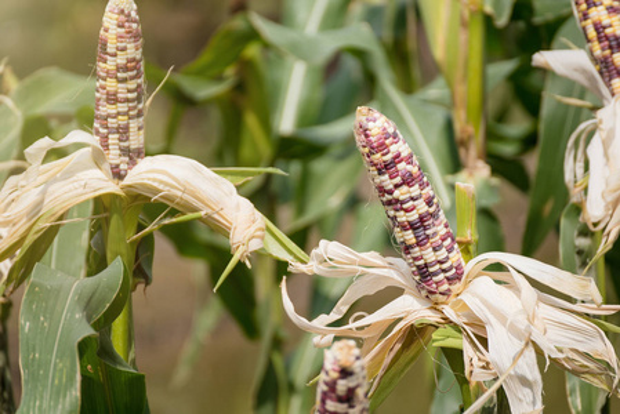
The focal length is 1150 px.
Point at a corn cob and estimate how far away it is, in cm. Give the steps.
Position in the image: (410, 206)
Opposite edges: (365, 106), (450, 296)
Apparent size = √((450 - 365)² + (296 - 106)²) = 208 px
True size ≈ 15.3 cm
Distance = focal length × true size / apparent size = 1150 × 15.3 / 208 = 84.6 cm
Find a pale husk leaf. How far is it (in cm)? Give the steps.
Position in the image: (199, 198)
Opposite edges: (138, 163), (264, 235)
Apparent size = √((264 - 138)² + (235 - 163)²) = 145 px
True size ≈ 11.3 cm
Distance = focal length × true size / apparent size = 1150 × 11.3 / 145 = 89.6 cm
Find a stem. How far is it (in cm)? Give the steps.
Position in the image: (127, 254)
Opposite edges: (119, 196), (130, 365)
Apparent size = √((130 - 119)² + (365 - 196)²) = 169 px
True size ≈ 13.4 cm
Distance = focal length × true size / apparent size = 1150 × 13.4 / 169 = 91.2 cm
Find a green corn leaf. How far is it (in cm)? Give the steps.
Position in the image: (553, 148)
Opposite edges: (530, 253), (572, 21)
Apparent size = √((572 - 530)² + (253 - 21)²) = 236 px
True size ≈ 26.3 cm
Distance = focal length × true size / apparent size = 1150 × 26.3 / 236 = 128.2 cm
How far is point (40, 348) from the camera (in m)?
0.863
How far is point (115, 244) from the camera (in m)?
0.908
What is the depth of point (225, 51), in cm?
153.9
